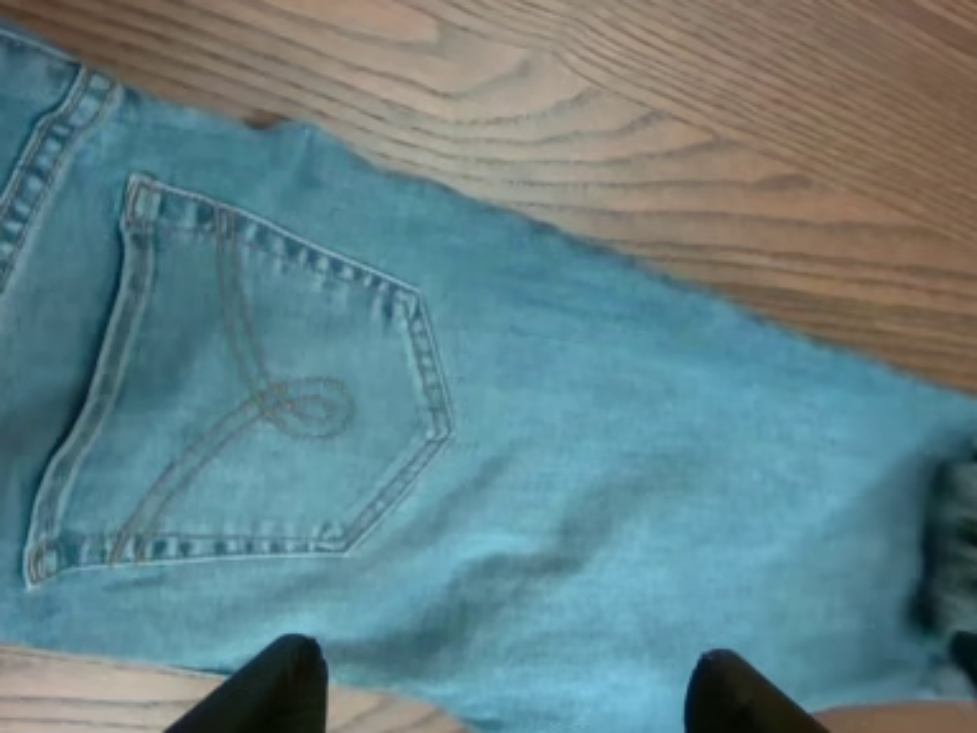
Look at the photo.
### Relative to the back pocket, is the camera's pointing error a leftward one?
No.

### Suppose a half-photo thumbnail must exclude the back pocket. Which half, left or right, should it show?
Right.

